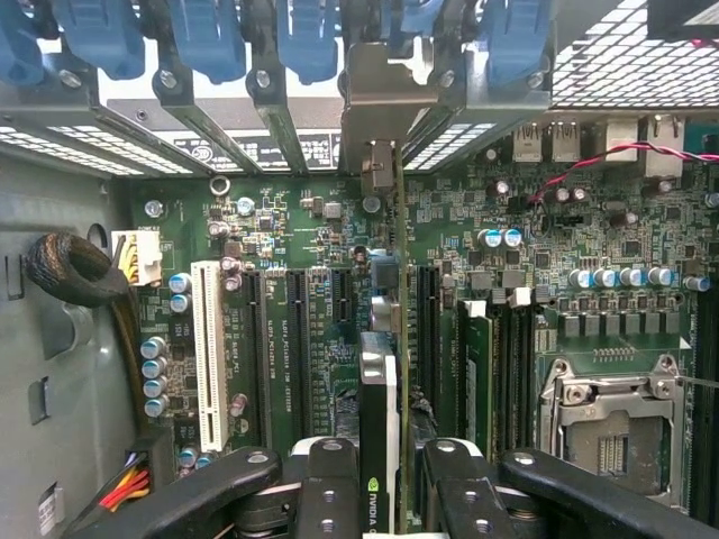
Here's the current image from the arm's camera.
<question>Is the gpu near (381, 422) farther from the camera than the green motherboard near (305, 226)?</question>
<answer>Nope</answer>
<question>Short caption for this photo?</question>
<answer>Robot gripper working inside a computer case</answer>
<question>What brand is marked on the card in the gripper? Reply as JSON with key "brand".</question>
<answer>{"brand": "NVIDIA"}</answer>
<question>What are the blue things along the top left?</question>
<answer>Plastic clips or latches</answer>
